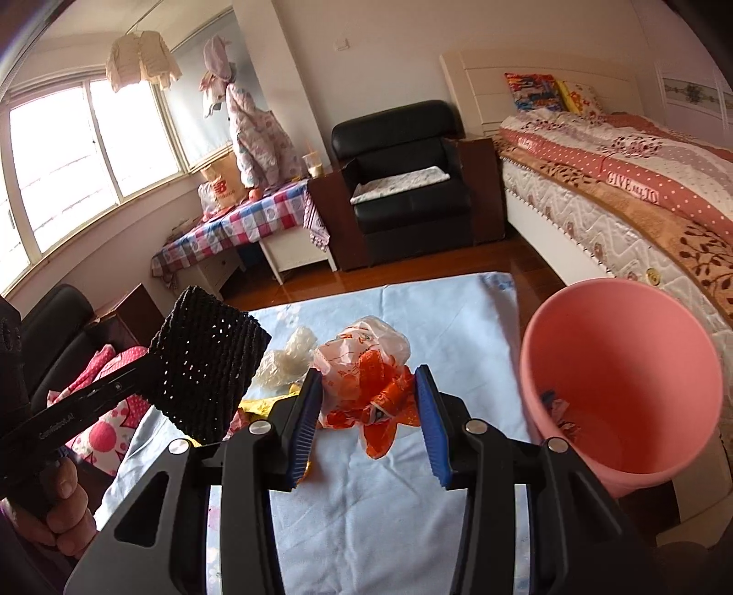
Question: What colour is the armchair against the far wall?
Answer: The armchair against the far wall is black.

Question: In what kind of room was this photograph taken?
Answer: A bedroom

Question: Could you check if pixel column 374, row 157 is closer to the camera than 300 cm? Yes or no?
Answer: Yes

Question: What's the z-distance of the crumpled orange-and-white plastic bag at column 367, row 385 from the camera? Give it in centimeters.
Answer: Maybe 11.8 cm.

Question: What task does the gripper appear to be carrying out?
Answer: The gripper appears to be picking up crumpled wrappers or bags, possibly to place them in the bin.

